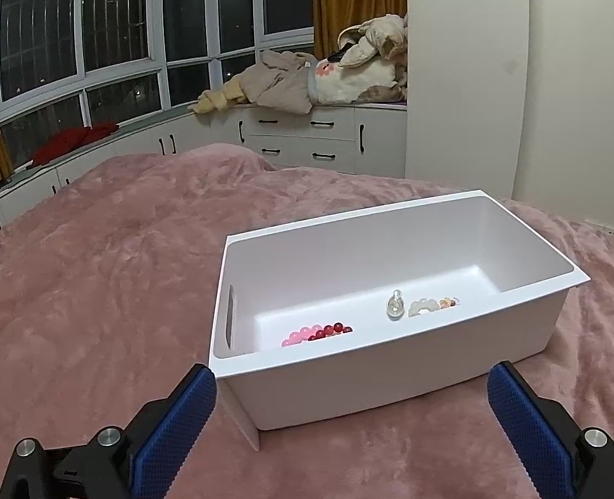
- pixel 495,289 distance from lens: 0.343 m
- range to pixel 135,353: 0.318 m
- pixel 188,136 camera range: 1.962 m
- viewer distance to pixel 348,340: 0.196 m
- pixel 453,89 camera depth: 0.887 m
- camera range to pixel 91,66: 1.746 m
